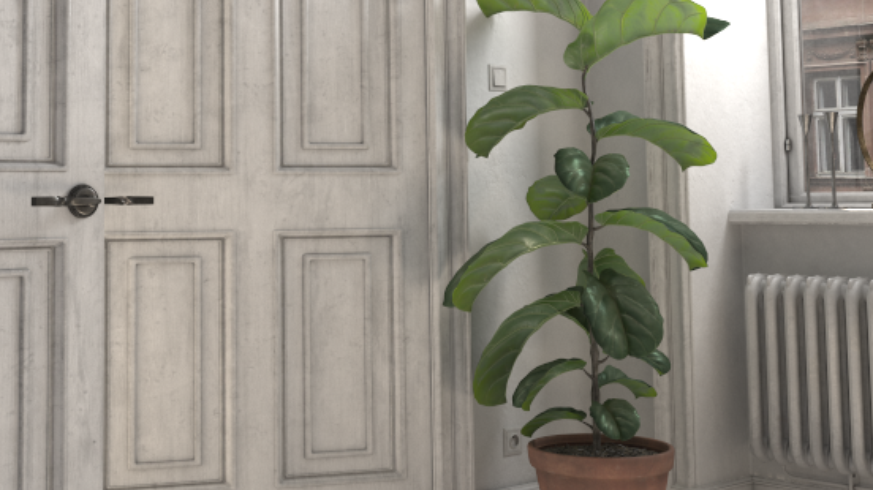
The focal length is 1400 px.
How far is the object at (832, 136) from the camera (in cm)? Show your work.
Edge pixels: (825, 112), (838, 207)
Actual size ≈ 28.7 cm
Size in pixels = sqrt((838 - 825)^2 + (207 - 112)^2) = 96 px
Distance = focal length * actual size / size in pixels = 1400 * 28.7 / 96 = 418.5 cm
